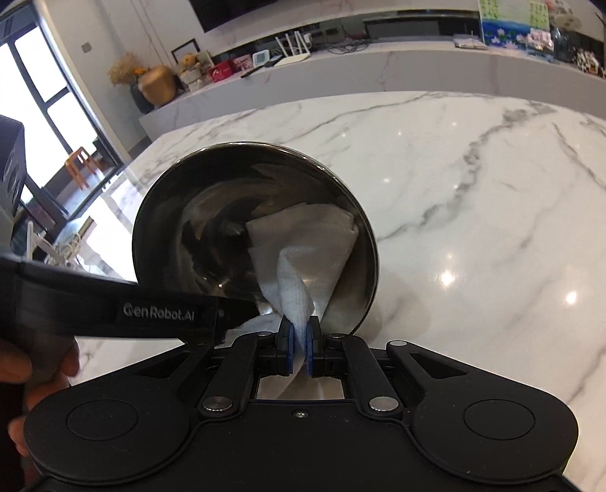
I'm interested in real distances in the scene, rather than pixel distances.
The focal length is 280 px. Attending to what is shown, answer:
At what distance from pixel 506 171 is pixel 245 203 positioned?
0.247 m

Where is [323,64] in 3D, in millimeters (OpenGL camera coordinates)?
(112, 943, -1175)

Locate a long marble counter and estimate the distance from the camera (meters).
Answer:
(379, 72), 1.101 meters

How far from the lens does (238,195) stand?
131 mm

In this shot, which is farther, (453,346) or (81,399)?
(453,346)

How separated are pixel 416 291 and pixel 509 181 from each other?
15.4 cm

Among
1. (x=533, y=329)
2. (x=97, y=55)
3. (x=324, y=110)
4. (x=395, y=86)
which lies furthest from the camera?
(x=97, y=55)

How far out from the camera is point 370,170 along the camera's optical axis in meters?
0.273

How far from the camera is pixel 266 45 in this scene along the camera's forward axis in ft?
4.615

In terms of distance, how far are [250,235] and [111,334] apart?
8.9cm

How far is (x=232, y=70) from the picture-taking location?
161.0 cm

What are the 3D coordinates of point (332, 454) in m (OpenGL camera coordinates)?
(0.006, -0.036, -0.042)

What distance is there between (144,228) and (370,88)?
139.7 cm

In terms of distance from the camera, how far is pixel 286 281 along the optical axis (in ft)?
0.460

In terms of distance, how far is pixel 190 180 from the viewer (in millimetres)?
115

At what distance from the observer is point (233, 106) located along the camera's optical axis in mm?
1585

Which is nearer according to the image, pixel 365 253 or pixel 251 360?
pixel 251 360

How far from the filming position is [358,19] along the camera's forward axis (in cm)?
111.2

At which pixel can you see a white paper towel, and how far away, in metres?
(303, 242), 0.142 metres
